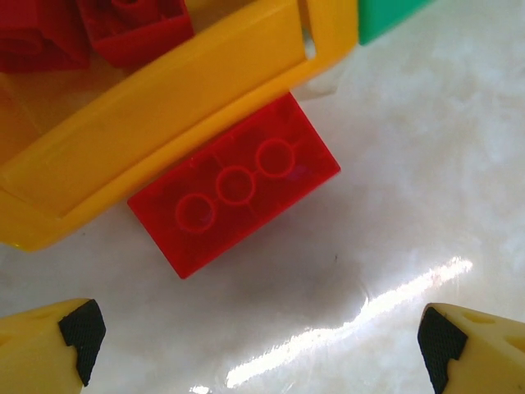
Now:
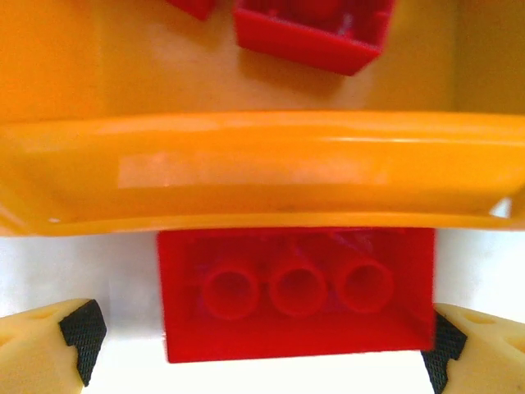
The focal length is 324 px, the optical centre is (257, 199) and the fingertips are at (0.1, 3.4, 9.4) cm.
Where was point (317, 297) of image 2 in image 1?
[251, 182]
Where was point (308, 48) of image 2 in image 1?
[151, 41]
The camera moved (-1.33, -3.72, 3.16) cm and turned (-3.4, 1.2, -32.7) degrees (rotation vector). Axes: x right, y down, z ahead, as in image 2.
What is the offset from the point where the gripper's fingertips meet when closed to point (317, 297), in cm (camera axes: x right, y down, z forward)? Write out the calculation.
In image 1: (251, 182)
Lens distortion: small
With the camera's turn undone = (251, 182) rotated by (3.4, -1.2, 32.7) degrees = (260, 161)
Disparity in y = 161 - 297 = -136 px
Pixels from centre = 161 - 199 = -38 px
Depth = (focal length · move down - pixels from centre · move ahead) / disparity = (324 · (-3.72) - (-38) · 3.16) / (-136) = (-1205.28 - (-120.08)) / (-136) = -1085.2 / (-136) = 8.0 cm
Right of the camera = (x - centre x) · depth / focal length = (317 - 257) · 8.0 / 324 = 1.5 cm
Down from the camera = (y - centre y) · depth / focal length = (297 - 199) · 8.0 / 324 = 2.4 cm
Offset = (right, down, depth) - fingertips = (1.5, 2.4, 8.0) - (0.1, 3.4, 9.4) = (1.4, -1.0, -1.4) cm
Would the fingertips close on that exact spot? maybe
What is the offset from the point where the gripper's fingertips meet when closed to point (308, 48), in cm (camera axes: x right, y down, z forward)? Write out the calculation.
In image 1: (151, 41)
Lens distortion: small
With the camera's turn undone = (151, 41) rotated by (3.4, -1.2, 32.7) degrees = (252, -19)
Disparity in y = -19 - 48 = -67 px
Pixels from centre = -19 - 199 = -218 px
Depth = (focal length · move down - pixels from centre · move ahead) / disparity = (324 · (-3.72) - (-218) · 3.16) / (-67) = (-1205.28 - (-688.88)) / (-67) = -516.4 / (-67) = 7.7 cm
Right of the camera = (x - centre x) · depth / focal length = (308 - 257) · 7.7 / 324 = 1.2 cm
Down from the camera = (y - centre y) · depth / focal length = (48 - 199) · 7.7 / 324 = -3.6 cm
Offset = (right, down, depth) - fingertips = (1.2, -3.6, 7.7) - (0.1, 3.4, 9.4) = (1.1, -7.0, -1.7) cm
Would the fingertips close on that exact spot? no
